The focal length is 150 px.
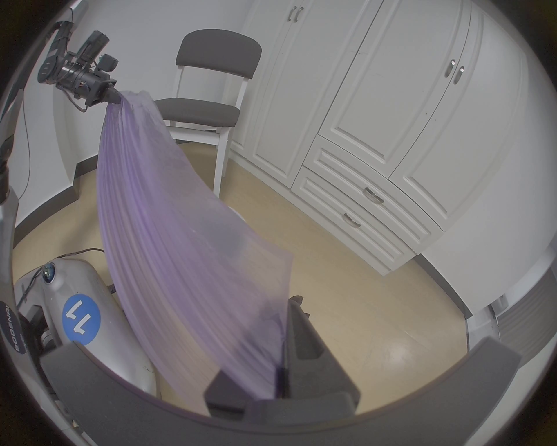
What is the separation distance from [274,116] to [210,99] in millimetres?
718

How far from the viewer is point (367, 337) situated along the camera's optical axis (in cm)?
50.7

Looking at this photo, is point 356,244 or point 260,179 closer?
point 356,244

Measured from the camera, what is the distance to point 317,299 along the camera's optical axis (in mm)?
575

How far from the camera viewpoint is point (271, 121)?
77.0 centimetres

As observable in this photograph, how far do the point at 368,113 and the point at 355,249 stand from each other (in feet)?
2.345

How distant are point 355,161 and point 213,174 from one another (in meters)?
0.832

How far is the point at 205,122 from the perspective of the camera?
365 millimetres

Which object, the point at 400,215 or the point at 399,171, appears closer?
the point at 399,171

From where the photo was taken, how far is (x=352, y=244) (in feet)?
2.732

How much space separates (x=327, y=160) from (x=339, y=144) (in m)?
0.099

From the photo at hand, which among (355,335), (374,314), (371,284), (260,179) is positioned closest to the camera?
(355,335)

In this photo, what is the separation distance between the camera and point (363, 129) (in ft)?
1.776

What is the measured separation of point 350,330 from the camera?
51.3 centimetres

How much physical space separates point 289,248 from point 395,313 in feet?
2.350

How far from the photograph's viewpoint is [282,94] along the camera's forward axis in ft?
2.144

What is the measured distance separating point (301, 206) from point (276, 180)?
0.789 ft

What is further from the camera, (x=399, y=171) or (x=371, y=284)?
(x=371, y=284)

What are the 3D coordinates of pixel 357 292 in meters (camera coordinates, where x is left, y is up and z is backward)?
(-0.391, -0.343, -0.661)

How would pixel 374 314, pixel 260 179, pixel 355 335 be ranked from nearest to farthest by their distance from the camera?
pixel 355 335
pixel 374 314
pixel 260 179

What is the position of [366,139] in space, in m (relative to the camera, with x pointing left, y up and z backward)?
(-0.387, 0.371, -0.557)

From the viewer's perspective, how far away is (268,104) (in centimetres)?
72.4

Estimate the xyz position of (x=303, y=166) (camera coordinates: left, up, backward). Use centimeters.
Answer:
(-13.5, 31.2, -79.9)
